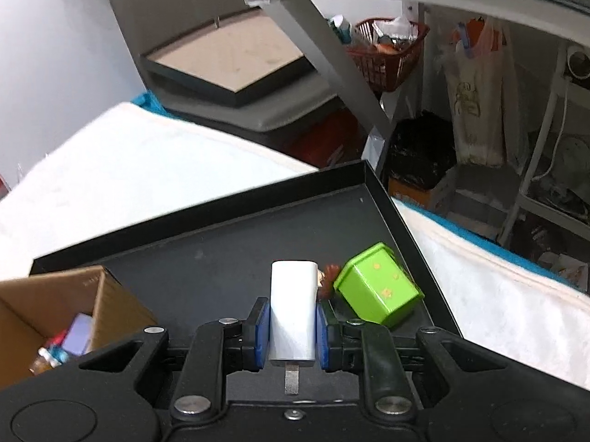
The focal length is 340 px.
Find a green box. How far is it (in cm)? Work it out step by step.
Position in the image: (377, 288)
Edges: (353, 309), (401, 268)
Size in the image = √((401 - 353)² + (309 - 268)²) = 63 px
Actual size ≈ 4.7 cm
Depth = focal length · actual size / size in the image = 340 · 4.7 / 63 = 25.4 cm
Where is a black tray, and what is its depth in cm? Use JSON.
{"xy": [198, 265], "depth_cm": 32.8}
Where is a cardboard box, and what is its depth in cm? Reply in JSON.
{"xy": [20, 313], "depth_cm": 24.2}
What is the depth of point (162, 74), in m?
0.661
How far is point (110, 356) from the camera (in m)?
0.074
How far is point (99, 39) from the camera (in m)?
1.258
